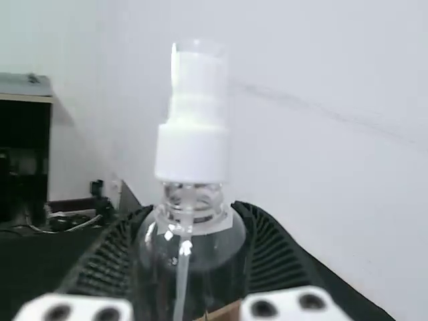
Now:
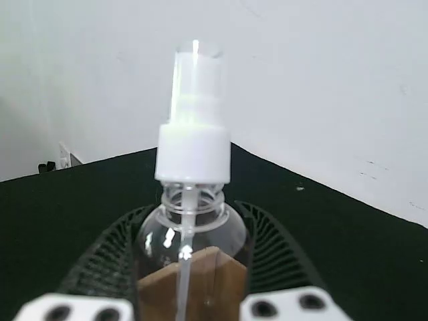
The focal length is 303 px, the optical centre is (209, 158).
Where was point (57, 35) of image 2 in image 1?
[132, 92]
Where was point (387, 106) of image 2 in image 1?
[366, 214]
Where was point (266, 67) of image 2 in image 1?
[290, 165]
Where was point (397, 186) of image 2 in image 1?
[368, 270]
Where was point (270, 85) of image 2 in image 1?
[291, 178]
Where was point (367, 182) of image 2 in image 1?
[349, 262]
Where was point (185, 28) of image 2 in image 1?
[237, 121]
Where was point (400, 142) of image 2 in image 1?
[372, 240]
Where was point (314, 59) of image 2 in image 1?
[323, 171]
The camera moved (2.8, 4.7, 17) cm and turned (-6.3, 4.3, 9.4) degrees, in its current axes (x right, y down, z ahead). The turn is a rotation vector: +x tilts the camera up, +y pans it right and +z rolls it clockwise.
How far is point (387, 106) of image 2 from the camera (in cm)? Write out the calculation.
Match in image 1: (366, 214)
Lens distortion: small
Without the rotation = (366, 214) rotated by (6.3, -4.3, -9.4) degrees = (341, 156)
Shift in y = 156 − 106 = 50 px
Pixels from centre = 156 − 158 = -2 px
Depth = (focal length × move down − pixels from centre × move ahead) ÷ shift = (303 × 4.7 − (-2) × 17) ÷ 50 = (1424.1 − (-34)) ÷ 50 = 1458.1 ÷ 50 = 29.2 cm
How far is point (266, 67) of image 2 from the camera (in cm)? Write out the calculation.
Match in image 1: (290, 165)
Lens distortion: small
Without the rotation = (290, 165) rotated by (6.3, -4.3, -9.4) degrees = (264, 121)
Shift in y = 121 − 67 = 54 px
Pixels from centre = 121 − 158 = -37 px
Depth = (focal length × move down − pixels from centre × move ahead) ÷ shift = (303 × 4.7 − (-37) × 17) ÷ 54 = (1424.1 − (-629)) ÷ 54 = 2053.1 ÷ 54 = 38.0 cm
